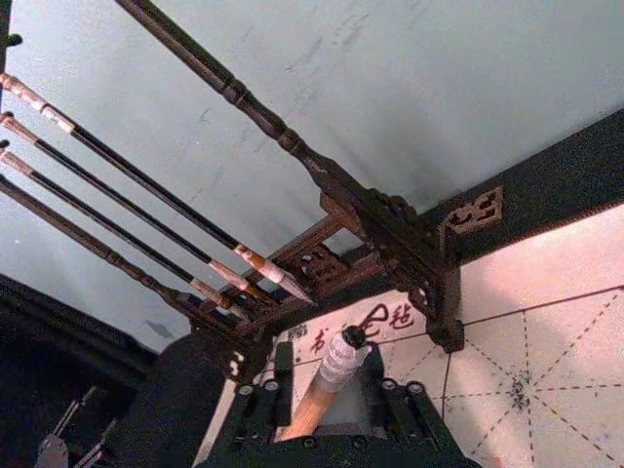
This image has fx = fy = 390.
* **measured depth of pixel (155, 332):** 87.3 centimeters.
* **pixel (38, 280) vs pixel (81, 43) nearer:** Pixel (81, 43).
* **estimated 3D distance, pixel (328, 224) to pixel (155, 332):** 74.8 centimeters.
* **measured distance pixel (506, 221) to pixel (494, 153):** 7.0 centimeters.
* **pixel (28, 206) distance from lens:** 34.7 centimeters.
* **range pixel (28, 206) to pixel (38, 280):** 59.3 centimeters.
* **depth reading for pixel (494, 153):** 31.7 centimeters.
